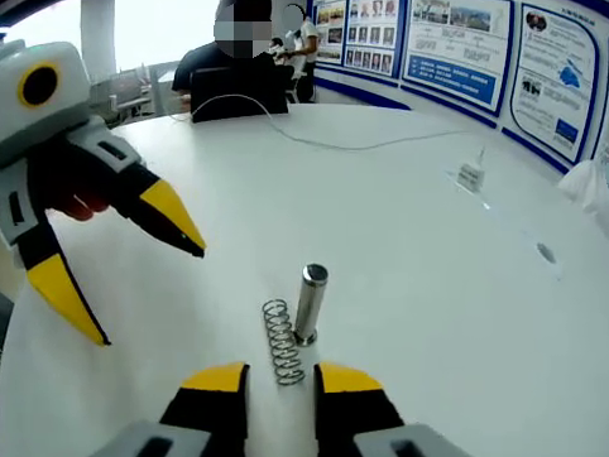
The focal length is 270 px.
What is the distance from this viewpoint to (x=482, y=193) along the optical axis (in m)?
0.365

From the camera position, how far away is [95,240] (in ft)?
0.653

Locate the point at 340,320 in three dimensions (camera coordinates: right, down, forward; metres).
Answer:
(0.024, 0.060, 0.166)

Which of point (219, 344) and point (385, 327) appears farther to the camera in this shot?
point (385, 327)

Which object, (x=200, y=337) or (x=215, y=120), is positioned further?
(x=215, y=120)

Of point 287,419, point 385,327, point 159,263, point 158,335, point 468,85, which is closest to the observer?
point 287,419

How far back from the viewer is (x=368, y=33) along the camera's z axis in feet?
8.480

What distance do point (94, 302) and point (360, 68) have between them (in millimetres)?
3650

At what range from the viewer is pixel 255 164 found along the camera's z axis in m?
0.345

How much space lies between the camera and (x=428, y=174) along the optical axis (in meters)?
0.385

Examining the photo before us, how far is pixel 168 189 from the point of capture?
0.131 meters

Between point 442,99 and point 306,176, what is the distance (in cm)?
244.4

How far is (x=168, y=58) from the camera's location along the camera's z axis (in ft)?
10.440

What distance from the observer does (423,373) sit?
137mm

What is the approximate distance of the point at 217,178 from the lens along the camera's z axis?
1.009ft

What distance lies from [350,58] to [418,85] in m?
1.302

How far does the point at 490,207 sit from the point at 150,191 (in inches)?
16.50

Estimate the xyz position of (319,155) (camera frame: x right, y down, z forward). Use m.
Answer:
(0.023, -0.108, 0.387)

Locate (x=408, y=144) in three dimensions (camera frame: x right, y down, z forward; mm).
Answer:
(216, -173, 500)

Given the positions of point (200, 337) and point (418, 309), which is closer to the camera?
point (200, 337)

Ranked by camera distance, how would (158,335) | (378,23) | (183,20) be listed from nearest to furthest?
(158,335) < (378,23) < (183,20)

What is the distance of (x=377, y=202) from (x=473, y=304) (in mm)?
154

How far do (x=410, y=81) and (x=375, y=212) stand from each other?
9.064 ft
